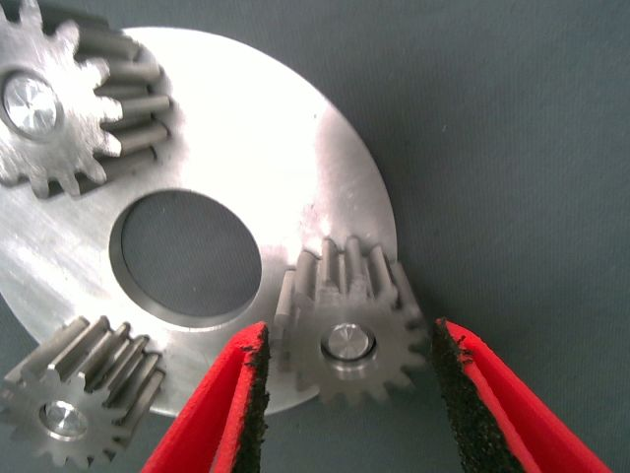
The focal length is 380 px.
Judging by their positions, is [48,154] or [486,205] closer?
[48,154]

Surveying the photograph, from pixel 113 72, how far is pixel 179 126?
0.02 m

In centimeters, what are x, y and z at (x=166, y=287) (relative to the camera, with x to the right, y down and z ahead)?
(-4.8, 1.4, 12.0)

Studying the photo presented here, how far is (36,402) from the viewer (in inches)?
3.96

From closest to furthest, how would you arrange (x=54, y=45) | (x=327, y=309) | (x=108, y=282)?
(x=54, y=45) → (x=327, y=309) → (x=108, y=282)

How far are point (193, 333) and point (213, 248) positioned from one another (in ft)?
0.10

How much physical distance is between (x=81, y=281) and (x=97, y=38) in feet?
0.24

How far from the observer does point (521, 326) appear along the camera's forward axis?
0.12 metres

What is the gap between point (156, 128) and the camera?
0.09 m

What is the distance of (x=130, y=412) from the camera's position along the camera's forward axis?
109 millimetres

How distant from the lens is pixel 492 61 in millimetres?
92

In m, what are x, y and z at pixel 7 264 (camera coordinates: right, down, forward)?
(-0.093, 0.006, 0.112)

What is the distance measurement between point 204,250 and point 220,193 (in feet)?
0.07

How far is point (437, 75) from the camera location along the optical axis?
0.309ft

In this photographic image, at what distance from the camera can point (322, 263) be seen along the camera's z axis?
98 mm

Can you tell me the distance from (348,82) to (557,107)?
54 millimetres

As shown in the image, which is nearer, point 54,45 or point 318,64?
point 54,45

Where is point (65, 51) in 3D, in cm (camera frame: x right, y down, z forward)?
(-4.6, -3.5, 6.8)

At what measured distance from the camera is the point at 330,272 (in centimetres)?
9.4

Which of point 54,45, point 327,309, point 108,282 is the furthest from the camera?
point 108,282

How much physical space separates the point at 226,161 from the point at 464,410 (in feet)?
0.26

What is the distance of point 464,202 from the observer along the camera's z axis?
10.7 cm
